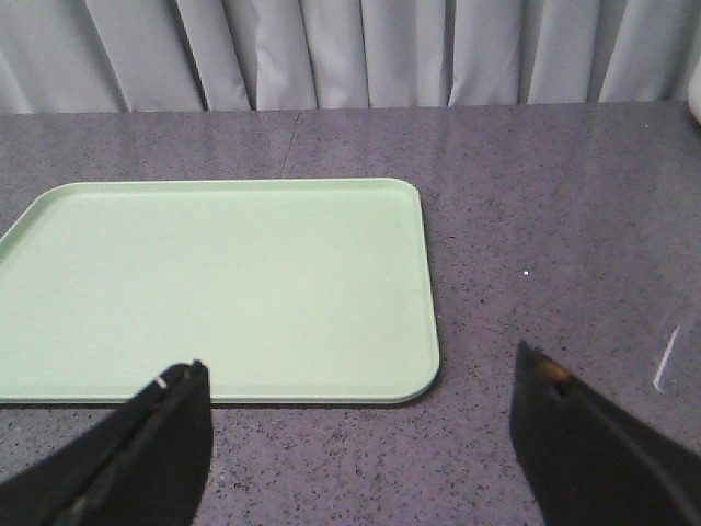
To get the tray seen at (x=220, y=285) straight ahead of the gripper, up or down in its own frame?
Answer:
down
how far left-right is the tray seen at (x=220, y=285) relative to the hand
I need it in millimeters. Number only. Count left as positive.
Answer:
108
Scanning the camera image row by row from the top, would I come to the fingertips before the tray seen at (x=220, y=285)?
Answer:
no
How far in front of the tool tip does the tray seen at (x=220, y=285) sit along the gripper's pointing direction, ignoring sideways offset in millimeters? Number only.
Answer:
300
